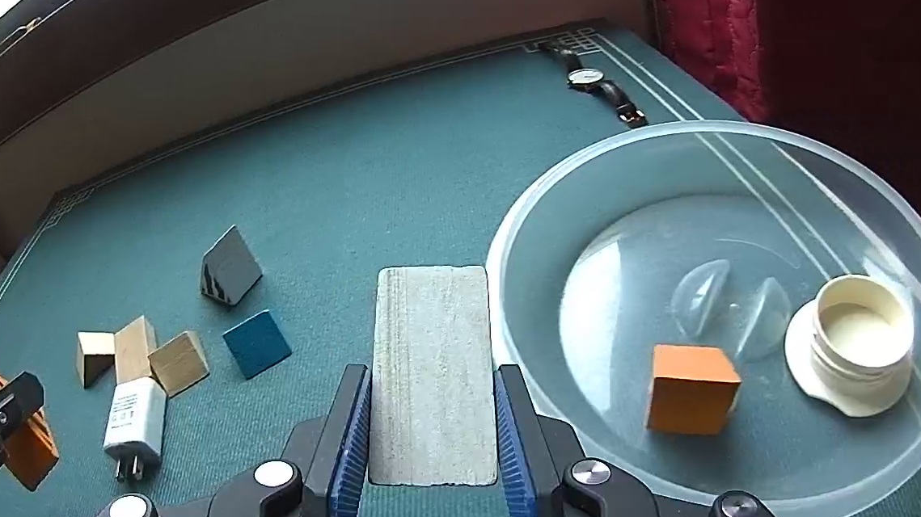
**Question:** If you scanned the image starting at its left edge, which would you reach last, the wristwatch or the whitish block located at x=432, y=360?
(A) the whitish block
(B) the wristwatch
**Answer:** (B)

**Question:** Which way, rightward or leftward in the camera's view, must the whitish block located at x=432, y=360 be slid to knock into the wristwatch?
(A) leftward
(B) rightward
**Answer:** (B)

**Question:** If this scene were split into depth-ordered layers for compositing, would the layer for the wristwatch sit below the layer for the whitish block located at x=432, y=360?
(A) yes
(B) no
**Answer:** (A)

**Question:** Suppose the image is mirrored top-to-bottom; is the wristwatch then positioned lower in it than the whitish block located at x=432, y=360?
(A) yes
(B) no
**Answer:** (A)

